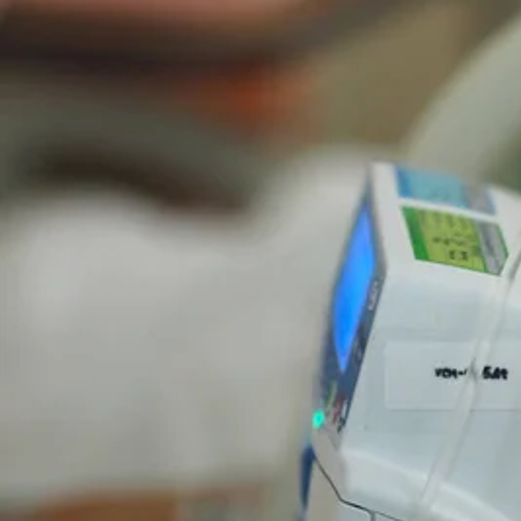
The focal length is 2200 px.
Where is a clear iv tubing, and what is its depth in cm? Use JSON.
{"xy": [494, 322], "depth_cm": 62.9}
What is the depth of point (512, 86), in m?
0.791
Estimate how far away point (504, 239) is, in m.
0.669
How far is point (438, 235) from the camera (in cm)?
66.1
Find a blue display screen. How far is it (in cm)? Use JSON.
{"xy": [352, 289], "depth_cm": 67.0}
